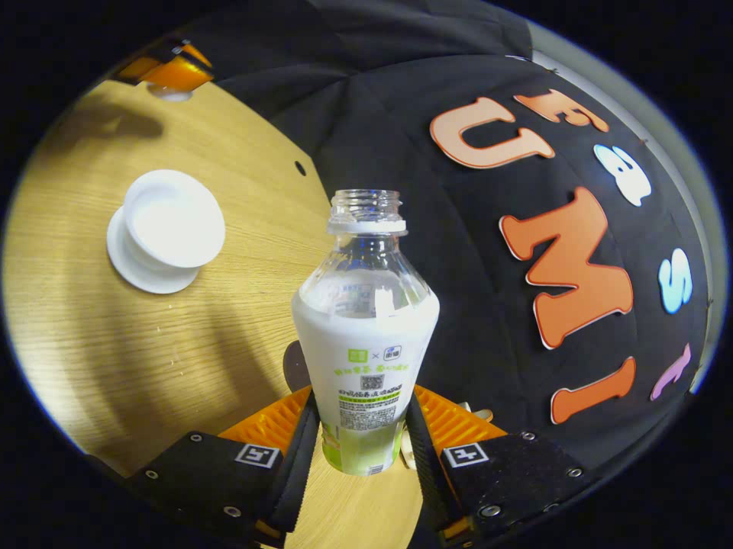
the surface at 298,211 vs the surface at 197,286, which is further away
The surface at 298,211
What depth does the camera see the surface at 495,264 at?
51.3 cm
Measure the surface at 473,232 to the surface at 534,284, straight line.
20.3 cm
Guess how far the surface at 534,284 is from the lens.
46.8 cm
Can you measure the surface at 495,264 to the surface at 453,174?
28.0 cm
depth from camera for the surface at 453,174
56.3 cm
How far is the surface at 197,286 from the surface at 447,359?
55.1 cm
